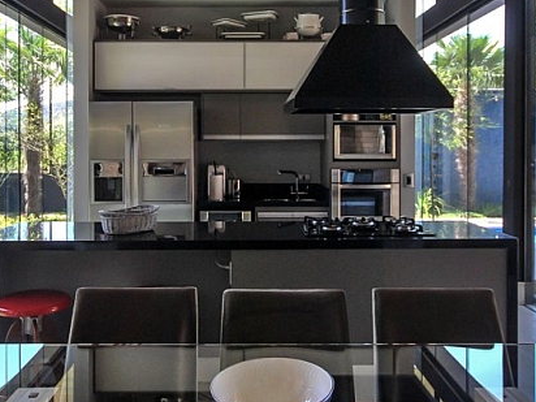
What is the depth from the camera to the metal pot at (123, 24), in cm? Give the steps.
Edges: (104, 21), (139, 21)
Real size parallel to the image plane ≈ 33.2 cm
Size in the image = 139 - 104 = 35 px
Focal length ≈ 510 px
Depth = focal length * real size / size in the image = 510 * 33.2 / 35 = 483.8 cm
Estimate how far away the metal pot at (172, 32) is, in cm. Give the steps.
Edges: (154, 32), (190, 32)
Real size parallel to the image plane ≈ 34.8 cm
Size in the image = 190 - 154 = 36 px
Depth = focal length * real size / size in the image = 510 * 34.8 / 36 = 493.0 cm
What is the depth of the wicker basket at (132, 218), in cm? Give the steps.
Edges: (100, 225), (157, 216)
Real size parallel to the image plane ≈ 32.4 cm
Size in the image = sqrt((157 - 100)^2 + (225 - 216)^2) = 58 px
Depth = focal length * real size / size in the image = 510 * 32.4 / 58 = 284.9 cm
